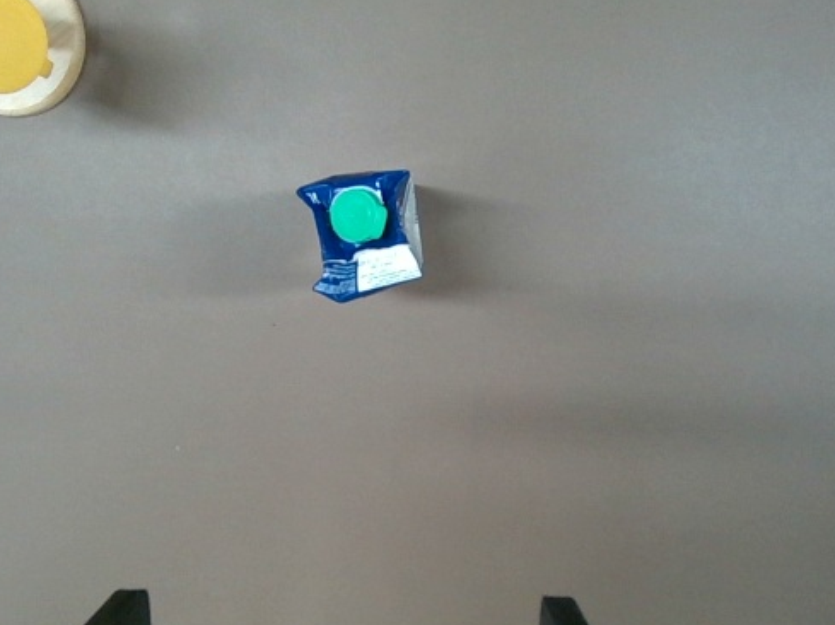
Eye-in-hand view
I need the width of the green cap at pixel <357, 212>. Measure in cm. A rough figure will do. -> Looks like 3 cm.
